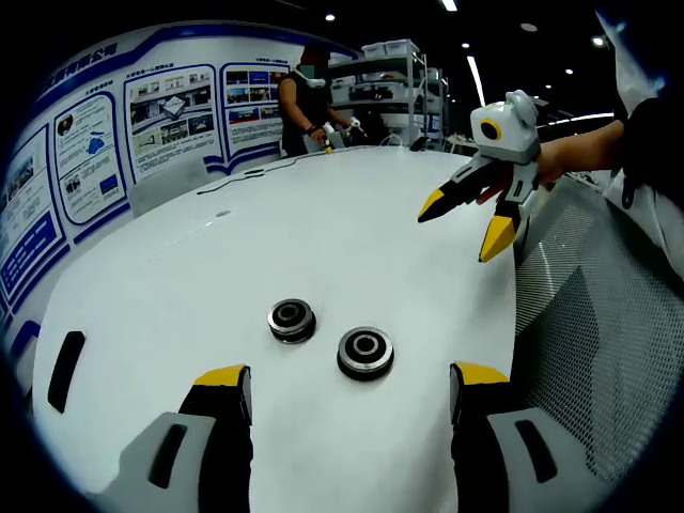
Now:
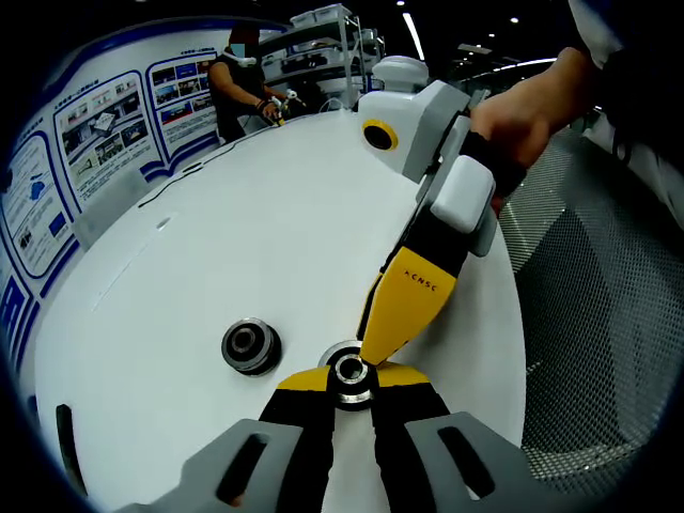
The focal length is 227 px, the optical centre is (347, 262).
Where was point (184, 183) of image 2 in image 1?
[246, 183]
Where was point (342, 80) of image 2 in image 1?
[405, 117]
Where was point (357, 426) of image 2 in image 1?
[361, 396]
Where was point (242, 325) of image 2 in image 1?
[290, 302]
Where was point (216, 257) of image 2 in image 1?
[272, 250]
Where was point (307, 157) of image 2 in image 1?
[363, 186]
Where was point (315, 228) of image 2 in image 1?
[362, 246]
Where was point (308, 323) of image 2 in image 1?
[341, 313]
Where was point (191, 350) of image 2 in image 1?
[236, 314]
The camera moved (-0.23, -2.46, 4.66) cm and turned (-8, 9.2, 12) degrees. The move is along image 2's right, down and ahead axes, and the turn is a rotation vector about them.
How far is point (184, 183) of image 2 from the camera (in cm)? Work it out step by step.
Same point in image 1: (246, 183)
Lens distortion: too large to triangulate
Estimated depth: about 58.3 cm
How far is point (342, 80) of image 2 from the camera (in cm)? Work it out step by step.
Same point in image 1: (405, 117)
Lens distortion: too large to triangulate
Estimated depth: about 234.1 cm
